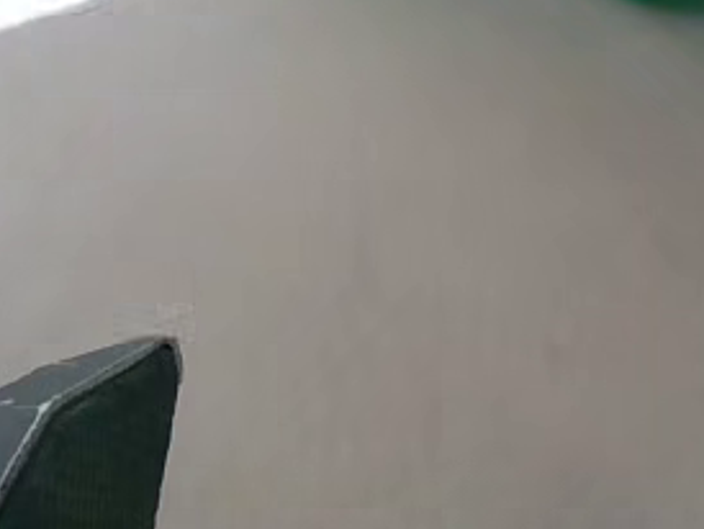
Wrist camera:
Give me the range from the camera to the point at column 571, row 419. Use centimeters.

16.6 centimeters

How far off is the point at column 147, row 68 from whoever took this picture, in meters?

0.231 meters

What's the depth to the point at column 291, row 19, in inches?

9.9 inches

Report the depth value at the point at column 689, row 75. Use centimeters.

24.8 centimeters

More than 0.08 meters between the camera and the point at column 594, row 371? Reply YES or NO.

YES

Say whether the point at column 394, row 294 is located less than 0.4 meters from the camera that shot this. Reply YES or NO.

YES

